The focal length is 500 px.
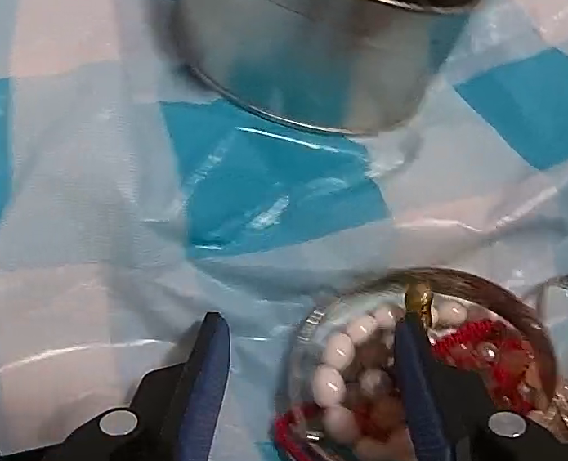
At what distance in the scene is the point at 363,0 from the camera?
11.2cm

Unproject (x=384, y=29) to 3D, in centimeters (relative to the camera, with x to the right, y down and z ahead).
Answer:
(2.6, -5.1, 12.0)

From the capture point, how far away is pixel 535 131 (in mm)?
161

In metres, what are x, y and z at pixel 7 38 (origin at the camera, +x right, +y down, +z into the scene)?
(-0.079, -0.053, 0.120)

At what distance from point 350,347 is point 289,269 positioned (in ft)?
0.086

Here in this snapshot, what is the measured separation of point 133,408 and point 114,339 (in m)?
0.031

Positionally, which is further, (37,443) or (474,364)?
(474,364)

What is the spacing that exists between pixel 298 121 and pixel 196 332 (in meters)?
0.069

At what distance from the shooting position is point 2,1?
0.122m

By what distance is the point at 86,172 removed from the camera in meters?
0.119

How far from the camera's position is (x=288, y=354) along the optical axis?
12.1cm

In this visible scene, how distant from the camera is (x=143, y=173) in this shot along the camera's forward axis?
0.407 feet

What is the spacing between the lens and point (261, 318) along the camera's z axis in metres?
0.124

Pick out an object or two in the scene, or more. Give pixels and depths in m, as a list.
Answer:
- round metal tin (313, 53): 0.128 m

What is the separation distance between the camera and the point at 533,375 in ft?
0.383

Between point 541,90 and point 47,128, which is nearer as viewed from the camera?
point 47,128

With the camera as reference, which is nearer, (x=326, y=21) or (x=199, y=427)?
(x=199, y=427)

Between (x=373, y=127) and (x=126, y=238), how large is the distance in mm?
83
